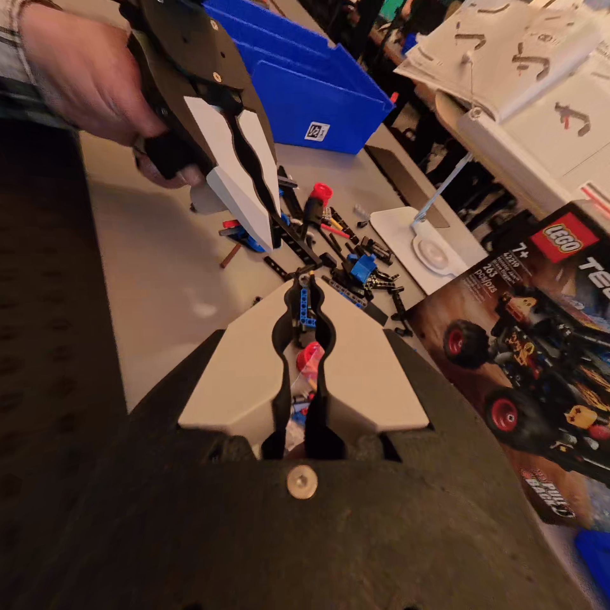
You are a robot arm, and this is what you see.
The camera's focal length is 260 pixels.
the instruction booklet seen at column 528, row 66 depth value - 288 mm
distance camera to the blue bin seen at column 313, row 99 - 385 mm
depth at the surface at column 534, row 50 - 289 mm
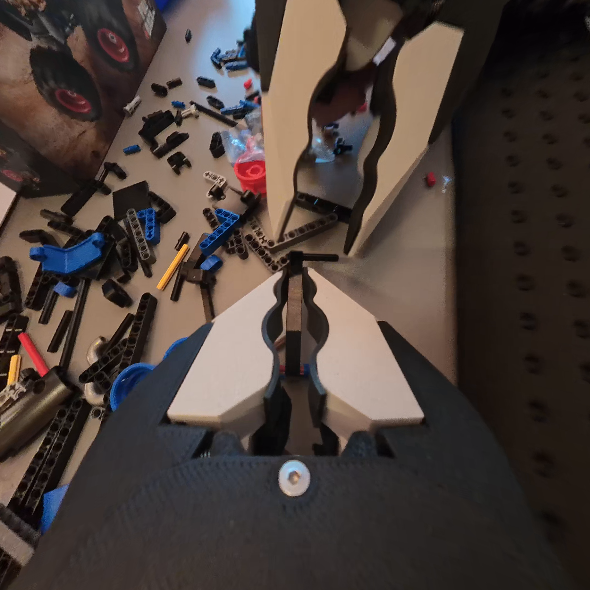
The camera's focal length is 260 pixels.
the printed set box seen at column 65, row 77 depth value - 217 mm
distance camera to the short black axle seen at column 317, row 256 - 174 mm
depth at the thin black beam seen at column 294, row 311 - 136 mm
